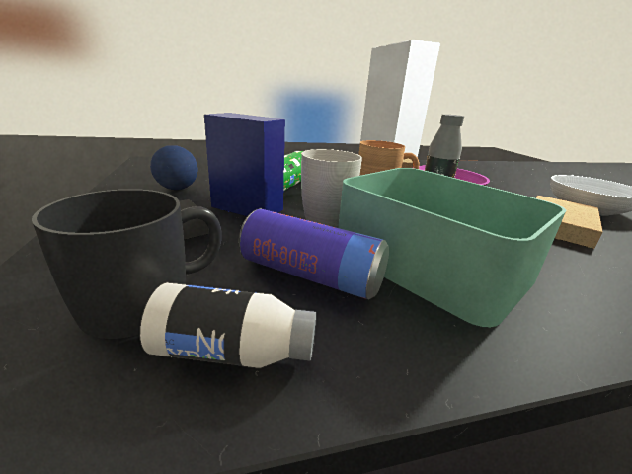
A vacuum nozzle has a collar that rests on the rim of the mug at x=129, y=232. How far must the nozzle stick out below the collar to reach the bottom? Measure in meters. 0.079 m
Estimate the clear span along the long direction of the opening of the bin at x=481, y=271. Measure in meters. 0.175 m
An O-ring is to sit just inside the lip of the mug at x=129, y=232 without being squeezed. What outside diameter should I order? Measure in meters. 0.080 m
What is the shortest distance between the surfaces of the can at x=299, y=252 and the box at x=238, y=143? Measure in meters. 0.075 m
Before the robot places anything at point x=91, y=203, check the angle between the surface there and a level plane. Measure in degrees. 90°
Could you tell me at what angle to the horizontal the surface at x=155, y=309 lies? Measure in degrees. 37°
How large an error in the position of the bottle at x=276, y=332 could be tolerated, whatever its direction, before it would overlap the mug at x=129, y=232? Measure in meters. 0.006 m
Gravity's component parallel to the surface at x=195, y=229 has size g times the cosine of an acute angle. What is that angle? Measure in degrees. 0°
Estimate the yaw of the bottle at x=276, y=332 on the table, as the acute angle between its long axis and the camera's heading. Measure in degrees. 86°
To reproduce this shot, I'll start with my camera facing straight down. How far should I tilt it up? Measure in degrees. 64°
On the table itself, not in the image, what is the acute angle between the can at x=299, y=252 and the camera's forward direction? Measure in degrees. 66°
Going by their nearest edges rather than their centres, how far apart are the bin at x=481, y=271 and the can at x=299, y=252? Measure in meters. 0.008 m
